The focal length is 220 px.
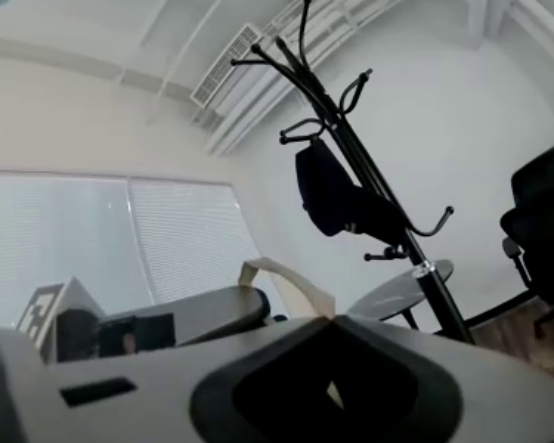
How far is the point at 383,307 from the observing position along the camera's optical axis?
1.092 metres

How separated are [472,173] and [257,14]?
97.48 inches

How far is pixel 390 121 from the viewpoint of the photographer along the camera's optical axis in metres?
1.615

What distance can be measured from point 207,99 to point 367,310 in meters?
2.229

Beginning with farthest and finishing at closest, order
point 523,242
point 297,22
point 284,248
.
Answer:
1. point 284,248
2. point 297,22
3. point 523,242

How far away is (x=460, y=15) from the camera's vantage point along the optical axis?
42.25 inches

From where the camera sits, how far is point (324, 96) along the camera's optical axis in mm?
479

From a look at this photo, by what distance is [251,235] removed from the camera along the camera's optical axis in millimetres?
2426

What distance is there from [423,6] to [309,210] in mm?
2530

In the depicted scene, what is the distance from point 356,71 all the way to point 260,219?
1889 millimetres

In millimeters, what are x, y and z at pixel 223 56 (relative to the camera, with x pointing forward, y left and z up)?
(1707, 530, 1425)

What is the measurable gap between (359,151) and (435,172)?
1425 mm

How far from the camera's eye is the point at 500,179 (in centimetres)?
109.2

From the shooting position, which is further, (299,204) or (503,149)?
(299,204)

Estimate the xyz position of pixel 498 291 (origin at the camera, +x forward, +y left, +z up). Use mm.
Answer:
(1125, -1606, -575)

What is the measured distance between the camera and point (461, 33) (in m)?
1.107

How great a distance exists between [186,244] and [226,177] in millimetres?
991

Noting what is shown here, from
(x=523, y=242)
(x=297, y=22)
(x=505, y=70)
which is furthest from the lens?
(x=297, y=22)

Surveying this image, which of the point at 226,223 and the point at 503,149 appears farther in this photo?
the point at 226,223

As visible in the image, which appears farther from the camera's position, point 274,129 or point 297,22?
point 274,129

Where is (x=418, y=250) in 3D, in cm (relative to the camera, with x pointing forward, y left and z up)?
(38.6, -27.9, -6.2)

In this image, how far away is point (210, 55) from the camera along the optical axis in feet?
6.817

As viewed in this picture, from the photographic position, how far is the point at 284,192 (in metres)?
2.489
